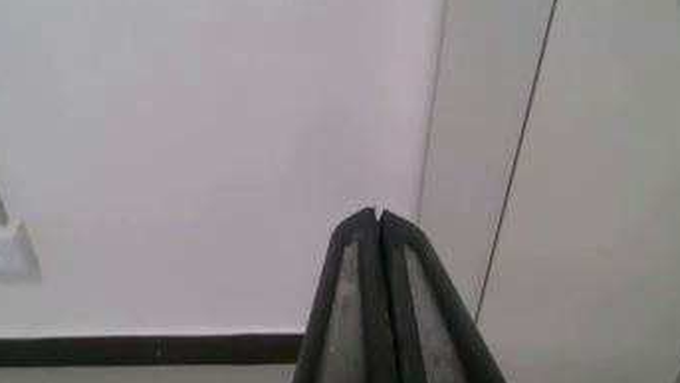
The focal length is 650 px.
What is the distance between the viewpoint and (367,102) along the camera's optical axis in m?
0.85

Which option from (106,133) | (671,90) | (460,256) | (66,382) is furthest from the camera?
(66,382)

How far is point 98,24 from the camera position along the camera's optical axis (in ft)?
2.51

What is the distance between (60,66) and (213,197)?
0.26 meters

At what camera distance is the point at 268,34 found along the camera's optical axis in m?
0.79

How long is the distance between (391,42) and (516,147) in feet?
1.03

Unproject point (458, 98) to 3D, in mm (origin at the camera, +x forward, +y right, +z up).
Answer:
(706, 127, 98)

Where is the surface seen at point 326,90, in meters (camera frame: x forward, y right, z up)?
(0.833, -0.018, 0.126)

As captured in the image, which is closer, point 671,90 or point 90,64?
point 671,90

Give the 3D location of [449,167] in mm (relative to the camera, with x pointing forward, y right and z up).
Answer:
(759, 126, 26)

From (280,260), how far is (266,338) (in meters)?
0.17

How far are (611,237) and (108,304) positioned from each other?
2.540 ft

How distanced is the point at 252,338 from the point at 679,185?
719 millimetres

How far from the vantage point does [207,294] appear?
40.48 inches

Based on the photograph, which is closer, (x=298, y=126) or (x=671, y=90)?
(x=671, y=90)

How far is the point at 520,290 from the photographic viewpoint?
0.64 meters

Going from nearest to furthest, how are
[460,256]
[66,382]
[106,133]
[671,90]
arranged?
[671,90], [460,256], [106,133], [66,382]

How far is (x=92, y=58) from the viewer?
78.7 centimetres

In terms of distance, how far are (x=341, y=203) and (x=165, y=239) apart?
270 millimetres

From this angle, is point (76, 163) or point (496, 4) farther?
point (76, 163)

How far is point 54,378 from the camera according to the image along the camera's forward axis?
106.9 centimetres

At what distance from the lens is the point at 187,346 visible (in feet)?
3.53

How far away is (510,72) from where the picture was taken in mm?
542
